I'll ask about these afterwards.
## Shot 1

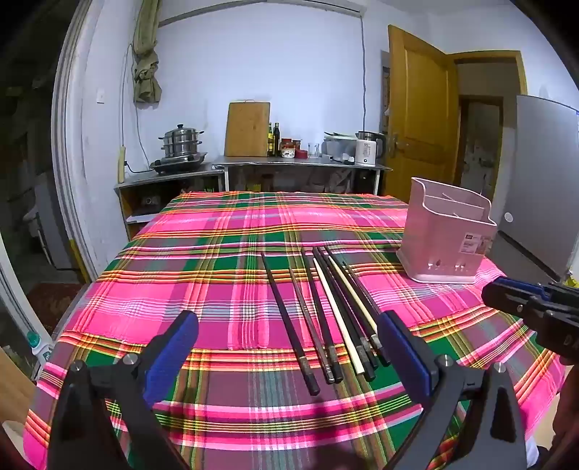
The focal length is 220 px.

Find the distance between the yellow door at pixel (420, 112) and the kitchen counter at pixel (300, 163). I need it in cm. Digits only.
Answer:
109.7
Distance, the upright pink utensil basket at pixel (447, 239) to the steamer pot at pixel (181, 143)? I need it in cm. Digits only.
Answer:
143.3
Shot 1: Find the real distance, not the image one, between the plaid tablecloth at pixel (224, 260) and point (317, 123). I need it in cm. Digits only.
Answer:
161.6
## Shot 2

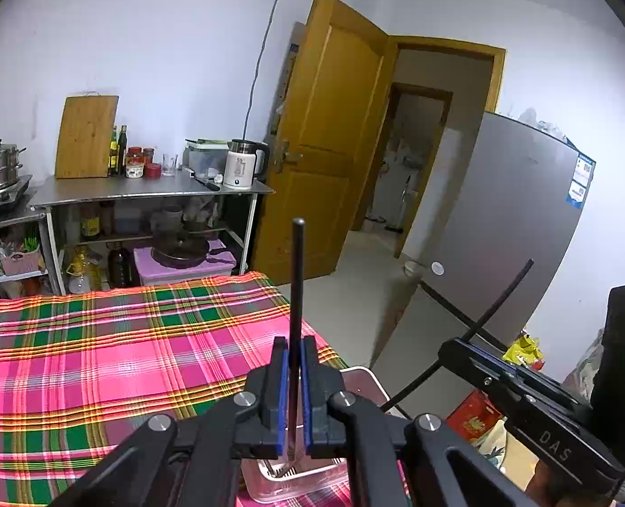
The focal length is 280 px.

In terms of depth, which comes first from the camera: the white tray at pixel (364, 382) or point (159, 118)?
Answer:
white tray at pixel (364, 382)
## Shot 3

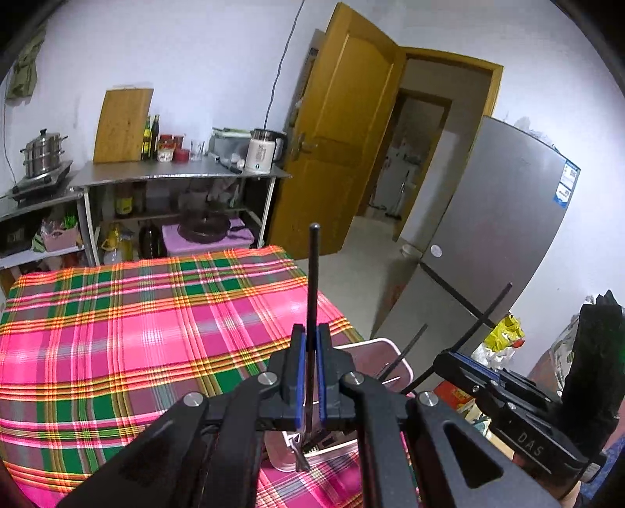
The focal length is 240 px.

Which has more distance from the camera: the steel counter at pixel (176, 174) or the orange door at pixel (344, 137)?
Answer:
orange door
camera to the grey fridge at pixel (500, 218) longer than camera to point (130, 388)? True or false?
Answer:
True.
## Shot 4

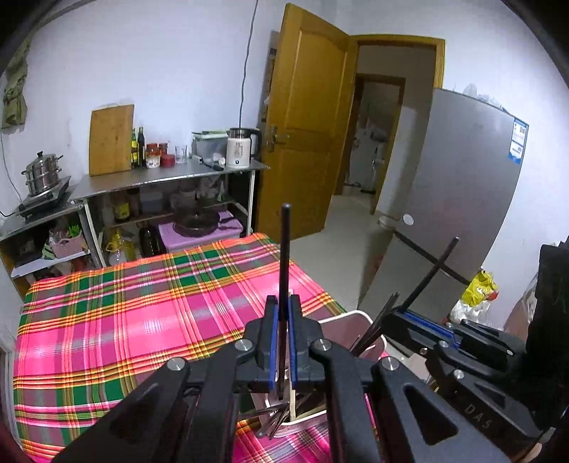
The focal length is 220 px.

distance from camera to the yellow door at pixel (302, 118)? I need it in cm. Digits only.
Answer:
136.6
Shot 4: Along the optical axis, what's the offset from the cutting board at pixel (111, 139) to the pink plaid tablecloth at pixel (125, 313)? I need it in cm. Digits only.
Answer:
-59.3
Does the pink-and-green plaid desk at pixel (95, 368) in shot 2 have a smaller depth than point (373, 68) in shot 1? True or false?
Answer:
True.
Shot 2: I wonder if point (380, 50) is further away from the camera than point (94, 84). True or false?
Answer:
True.
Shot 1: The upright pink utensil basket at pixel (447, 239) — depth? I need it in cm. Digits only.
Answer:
25.4
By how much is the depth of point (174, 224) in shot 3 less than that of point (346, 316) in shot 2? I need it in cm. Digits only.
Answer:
52.0
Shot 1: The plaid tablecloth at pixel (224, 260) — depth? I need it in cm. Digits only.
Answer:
32.7
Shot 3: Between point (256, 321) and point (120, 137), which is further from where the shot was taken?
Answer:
point (120, 137)
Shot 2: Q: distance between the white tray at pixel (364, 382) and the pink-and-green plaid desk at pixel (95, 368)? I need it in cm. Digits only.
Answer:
38.9
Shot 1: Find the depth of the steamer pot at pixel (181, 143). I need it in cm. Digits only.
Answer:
117.8
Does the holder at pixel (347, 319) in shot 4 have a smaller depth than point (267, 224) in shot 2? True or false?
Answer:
True.
